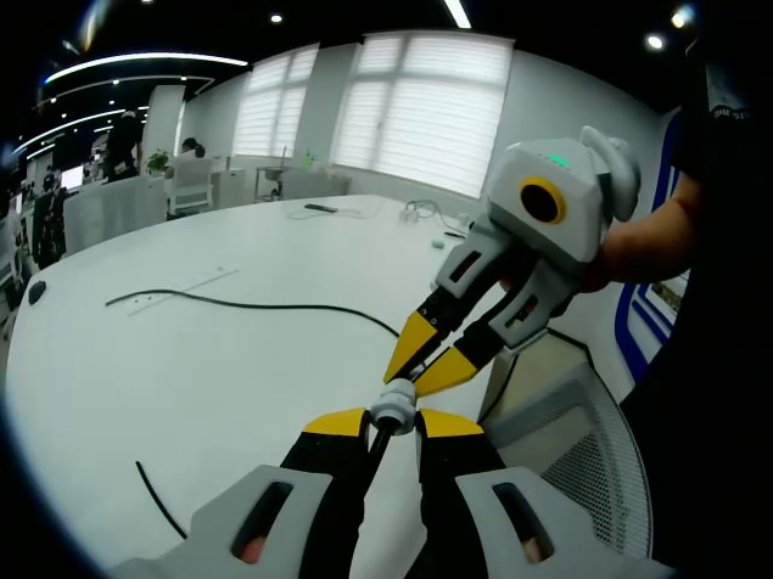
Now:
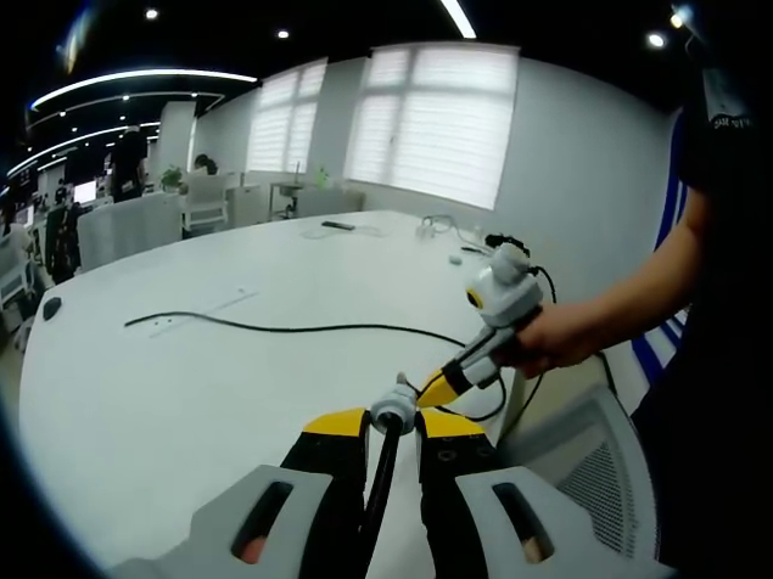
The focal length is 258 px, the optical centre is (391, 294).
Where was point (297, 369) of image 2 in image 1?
[275, 345]
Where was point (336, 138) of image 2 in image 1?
[324, 122]
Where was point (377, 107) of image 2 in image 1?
[367, 93]
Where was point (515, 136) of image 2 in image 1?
[504, 127]
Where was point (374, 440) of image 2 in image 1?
hidden
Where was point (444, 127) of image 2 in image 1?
[433, 114]
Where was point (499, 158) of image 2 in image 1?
[487, 147]
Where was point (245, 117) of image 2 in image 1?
[233, 101]
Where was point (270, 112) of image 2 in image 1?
[259, 96]
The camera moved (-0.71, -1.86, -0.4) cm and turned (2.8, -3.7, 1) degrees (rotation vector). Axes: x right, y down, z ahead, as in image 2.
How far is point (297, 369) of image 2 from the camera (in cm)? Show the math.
In image 1: (275, 345)
Lens distortion: too large to triangulate
Depth ≈ 37.8 cm
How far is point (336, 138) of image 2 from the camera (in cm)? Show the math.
In image 1: (324, 122)
Lens distortion: too large to triangulate
Depth ≈ 272.6 cm
